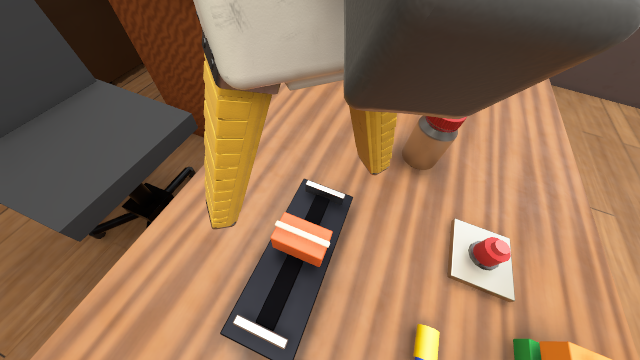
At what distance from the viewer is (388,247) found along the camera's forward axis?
1.209 ft

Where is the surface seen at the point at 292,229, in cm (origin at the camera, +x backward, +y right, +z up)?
(-29.5, -3.5, -6.2)

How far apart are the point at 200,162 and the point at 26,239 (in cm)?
77.5

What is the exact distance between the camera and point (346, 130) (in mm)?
509

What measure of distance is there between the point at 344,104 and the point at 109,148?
0.719 meters

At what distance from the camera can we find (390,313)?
0.317 m

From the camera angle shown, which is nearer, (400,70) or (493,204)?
(400,70)

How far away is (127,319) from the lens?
290 millimetres

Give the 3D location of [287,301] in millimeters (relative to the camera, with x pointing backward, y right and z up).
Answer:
(-293, -41, -152)

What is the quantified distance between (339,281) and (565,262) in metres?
0.371

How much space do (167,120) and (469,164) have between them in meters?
0.899

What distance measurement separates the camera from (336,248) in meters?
0.361

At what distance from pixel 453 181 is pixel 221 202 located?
443 millimetres

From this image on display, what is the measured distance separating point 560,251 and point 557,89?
259.4 centimetres

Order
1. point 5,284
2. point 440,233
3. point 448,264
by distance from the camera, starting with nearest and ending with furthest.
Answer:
point 448,264
point 440,233
point 5,284

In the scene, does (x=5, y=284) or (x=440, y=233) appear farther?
(x=5, y=284)

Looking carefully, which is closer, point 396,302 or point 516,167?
point 396,302

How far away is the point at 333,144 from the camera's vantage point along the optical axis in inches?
18.99

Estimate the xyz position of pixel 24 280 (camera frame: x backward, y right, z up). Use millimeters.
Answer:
(-948, -1195, -406)

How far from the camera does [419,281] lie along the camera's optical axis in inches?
13.52

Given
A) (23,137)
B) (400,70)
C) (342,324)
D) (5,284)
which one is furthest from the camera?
(5,284)

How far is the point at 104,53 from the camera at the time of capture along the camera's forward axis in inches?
59.15

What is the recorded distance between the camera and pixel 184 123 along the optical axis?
0.811 metres
